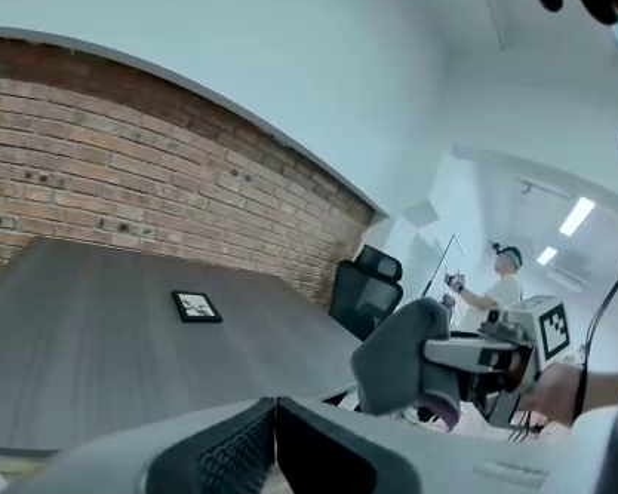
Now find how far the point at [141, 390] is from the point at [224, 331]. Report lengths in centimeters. 29.0 cm
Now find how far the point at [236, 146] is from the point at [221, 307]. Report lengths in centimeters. 71.7 cm
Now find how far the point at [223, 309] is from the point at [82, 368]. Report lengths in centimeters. 44.5 cm
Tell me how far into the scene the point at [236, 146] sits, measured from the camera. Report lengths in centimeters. 95.7 cm
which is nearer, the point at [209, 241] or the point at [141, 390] the point at [141, 390]
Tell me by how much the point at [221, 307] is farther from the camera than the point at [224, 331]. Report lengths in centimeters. 12.0 cm
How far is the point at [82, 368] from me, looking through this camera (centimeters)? 22.7 cm
